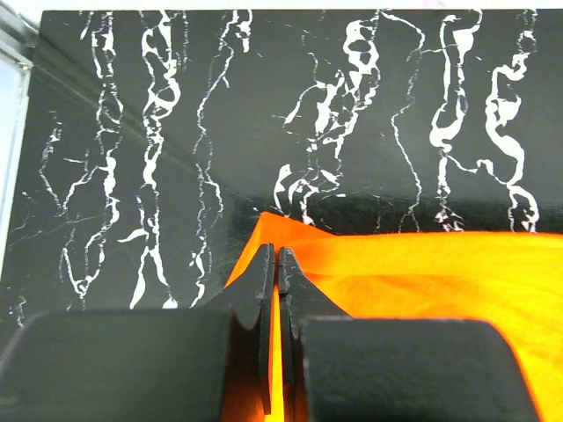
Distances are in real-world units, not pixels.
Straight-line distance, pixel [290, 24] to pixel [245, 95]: 0.069 m.
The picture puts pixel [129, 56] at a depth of 0.283 m.
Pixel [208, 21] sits 0.280 m from the camera.
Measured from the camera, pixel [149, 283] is 0.256 m away.
